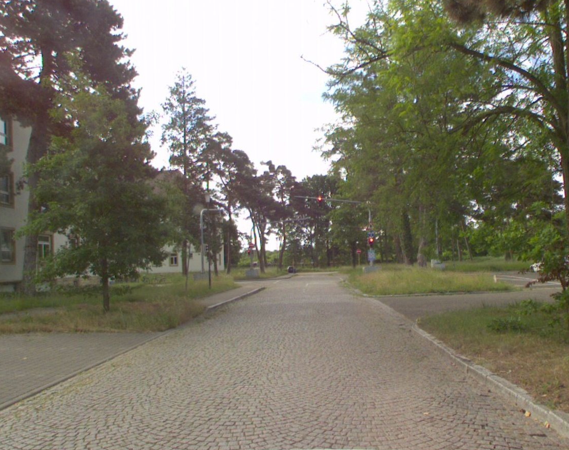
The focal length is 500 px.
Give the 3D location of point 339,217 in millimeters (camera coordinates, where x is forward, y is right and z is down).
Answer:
(70716, 8025, -937)

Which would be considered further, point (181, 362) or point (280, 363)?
point (181, 362)

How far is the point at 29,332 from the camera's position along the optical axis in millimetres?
13097

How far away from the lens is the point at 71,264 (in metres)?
14.7

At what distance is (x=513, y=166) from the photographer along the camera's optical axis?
36.9 feet

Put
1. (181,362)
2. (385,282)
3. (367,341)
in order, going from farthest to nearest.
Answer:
(385,282) → (367,341) → (181,362)

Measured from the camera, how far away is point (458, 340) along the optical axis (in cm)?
808

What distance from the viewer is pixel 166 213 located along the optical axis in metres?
17.1

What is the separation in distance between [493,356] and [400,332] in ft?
13.3

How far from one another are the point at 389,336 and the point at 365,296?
43.1 feet

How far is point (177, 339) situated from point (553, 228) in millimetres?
7907

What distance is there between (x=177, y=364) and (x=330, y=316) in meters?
6.88

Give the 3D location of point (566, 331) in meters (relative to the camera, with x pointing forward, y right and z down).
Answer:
(8.05, 4.79, 1.77)

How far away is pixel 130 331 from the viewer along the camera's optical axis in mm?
13033

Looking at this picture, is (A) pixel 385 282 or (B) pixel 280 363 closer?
(B) pixel 280 363

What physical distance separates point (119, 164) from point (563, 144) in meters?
12.2

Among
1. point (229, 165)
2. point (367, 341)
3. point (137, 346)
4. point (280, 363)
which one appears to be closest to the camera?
point (280, 363)

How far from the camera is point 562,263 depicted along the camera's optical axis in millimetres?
7874

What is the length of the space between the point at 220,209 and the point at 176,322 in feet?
117

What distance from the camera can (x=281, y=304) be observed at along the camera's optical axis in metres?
19.1

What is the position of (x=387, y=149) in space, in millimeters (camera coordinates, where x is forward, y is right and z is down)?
(10645, 2240, -1575)

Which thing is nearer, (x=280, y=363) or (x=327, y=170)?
(x=280, y=363)

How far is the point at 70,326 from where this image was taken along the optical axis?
1321 centimetres
